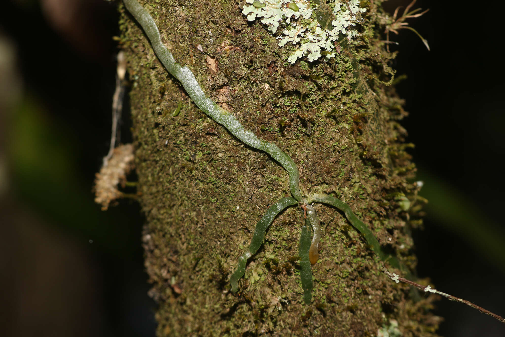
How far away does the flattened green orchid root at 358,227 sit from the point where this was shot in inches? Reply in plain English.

3.1 in.

